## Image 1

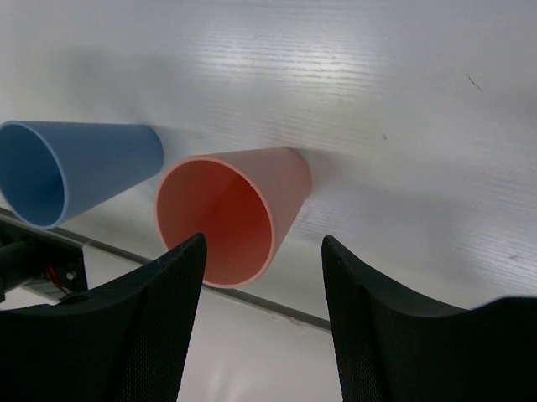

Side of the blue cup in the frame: left.
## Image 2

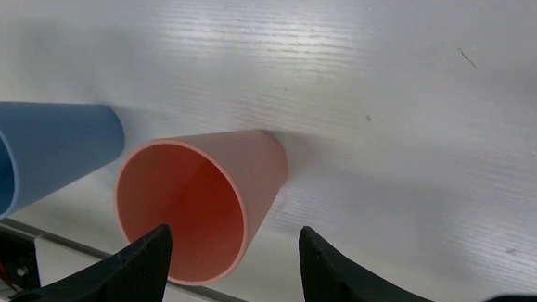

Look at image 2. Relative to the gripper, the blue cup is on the left.
